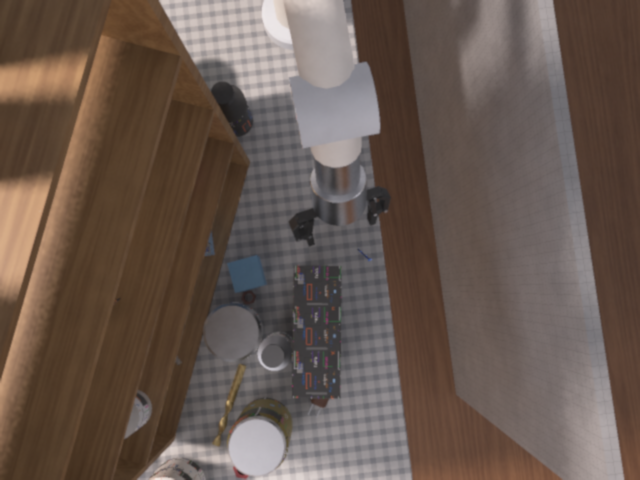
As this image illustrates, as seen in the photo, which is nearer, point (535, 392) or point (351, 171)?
point (351, 171)

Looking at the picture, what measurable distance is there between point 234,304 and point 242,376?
10.9cm

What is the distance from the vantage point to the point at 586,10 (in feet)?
6.616

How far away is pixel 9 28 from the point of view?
379 mm

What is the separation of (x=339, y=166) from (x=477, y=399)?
1.062 m

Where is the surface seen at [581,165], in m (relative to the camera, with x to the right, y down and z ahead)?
(0.740, -0.211, 1.986)

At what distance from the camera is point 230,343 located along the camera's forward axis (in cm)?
101.1

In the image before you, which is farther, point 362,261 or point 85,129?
point 362,261

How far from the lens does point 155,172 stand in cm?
71.4

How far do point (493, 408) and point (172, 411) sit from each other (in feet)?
2.501

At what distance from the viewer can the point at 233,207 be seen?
1050 mm

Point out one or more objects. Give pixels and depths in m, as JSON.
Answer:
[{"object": "bottle", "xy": [276, 351], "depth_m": 0.906}, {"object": "block", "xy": [247, 274], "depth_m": 1.008}]

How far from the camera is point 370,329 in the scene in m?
1.047

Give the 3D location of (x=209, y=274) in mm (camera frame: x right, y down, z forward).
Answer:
(-164, 51, 1043)

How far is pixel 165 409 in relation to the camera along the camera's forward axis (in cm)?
103.0

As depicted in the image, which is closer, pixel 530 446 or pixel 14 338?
pixel 14 338

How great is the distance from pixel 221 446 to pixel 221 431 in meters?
0.026

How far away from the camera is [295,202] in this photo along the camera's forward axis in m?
1.060
